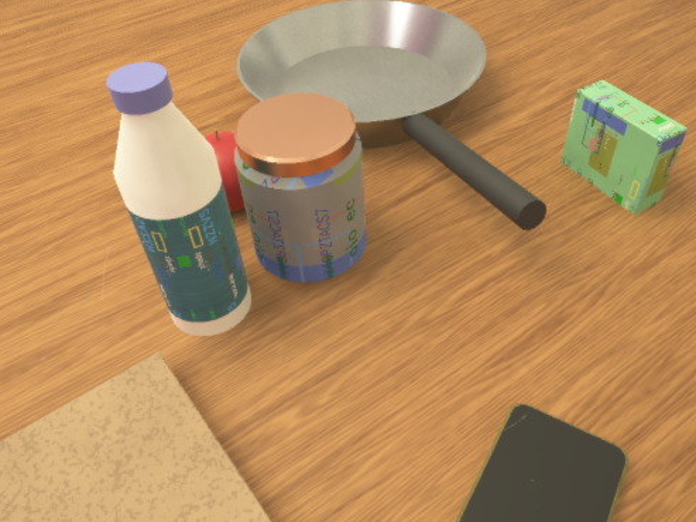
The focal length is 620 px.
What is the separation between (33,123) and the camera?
625mm

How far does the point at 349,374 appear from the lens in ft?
1.312

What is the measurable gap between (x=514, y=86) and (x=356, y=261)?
11.47 inches

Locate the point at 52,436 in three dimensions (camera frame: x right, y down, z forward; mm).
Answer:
(-166, 99, 359)

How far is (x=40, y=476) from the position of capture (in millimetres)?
343

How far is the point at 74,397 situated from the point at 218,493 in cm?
13.2

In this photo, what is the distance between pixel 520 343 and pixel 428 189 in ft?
0.545

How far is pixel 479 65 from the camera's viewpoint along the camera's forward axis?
1.894ft

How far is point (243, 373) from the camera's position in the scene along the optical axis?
406 millimetres

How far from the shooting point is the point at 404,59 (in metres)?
0.665

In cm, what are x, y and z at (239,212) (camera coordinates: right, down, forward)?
(-8.9, -4.0, 51.4)

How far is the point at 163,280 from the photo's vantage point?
394 mm

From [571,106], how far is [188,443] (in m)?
0.463

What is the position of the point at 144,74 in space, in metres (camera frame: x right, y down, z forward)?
(-0.104, -0.096, 0.319)

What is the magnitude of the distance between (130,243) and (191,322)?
116 mm

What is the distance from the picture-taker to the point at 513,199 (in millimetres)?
400

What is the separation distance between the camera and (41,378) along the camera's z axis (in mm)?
412
